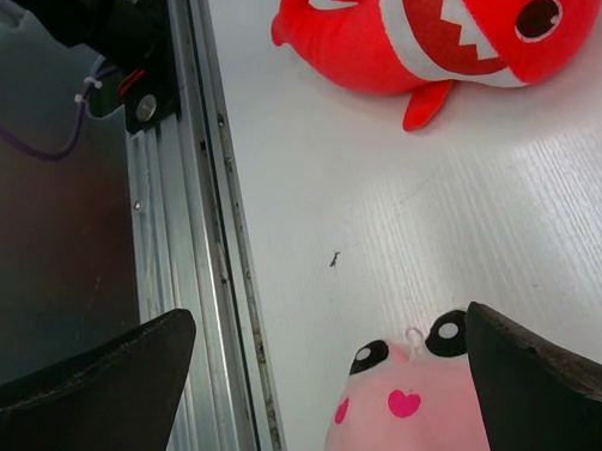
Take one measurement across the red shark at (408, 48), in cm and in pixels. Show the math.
Actual size ≈ 18.6 cm
Endpoints: (295, 48), (578, 48)
Size in pixels = 578 − 295 = 283 px
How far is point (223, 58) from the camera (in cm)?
45.6
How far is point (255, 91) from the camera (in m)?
0.423
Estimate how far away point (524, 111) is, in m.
0.298
